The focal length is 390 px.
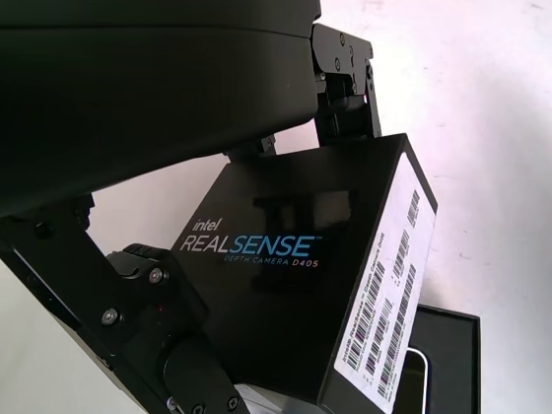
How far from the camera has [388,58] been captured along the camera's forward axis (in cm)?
32.8

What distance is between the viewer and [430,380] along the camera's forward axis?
190 mm

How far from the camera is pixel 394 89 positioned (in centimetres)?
31.5

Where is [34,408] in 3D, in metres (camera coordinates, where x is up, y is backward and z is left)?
(-0.120, -0.233, 0.144)

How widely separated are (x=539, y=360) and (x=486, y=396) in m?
0.039

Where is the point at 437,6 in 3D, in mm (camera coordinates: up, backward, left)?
(184, -345, -148)

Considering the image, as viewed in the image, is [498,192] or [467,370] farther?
[498,192]

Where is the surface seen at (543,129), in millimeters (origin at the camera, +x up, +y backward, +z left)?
(59, -286, -203)

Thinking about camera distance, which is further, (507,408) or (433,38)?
(433,38)

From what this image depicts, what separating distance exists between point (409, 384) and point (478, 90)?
0.792 ft

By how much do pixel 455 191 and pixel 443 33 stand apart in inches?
6.23

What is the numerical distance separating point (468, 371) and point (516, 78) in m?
0.246

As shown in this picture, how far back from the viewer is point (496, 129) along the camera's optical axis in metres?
0.292

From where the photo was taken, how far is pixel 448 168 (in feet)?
0.922

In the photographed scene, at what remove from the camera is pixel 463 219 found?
26.1 cm

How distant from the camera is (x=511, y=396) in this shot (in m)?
0.217

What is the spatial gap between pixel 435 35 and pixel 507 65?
6.5 cm

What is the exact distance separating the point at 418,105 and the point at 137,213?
0.235m

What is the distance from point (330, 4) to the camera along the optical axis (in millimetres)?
364

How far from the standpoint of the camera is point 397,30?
1.111ft
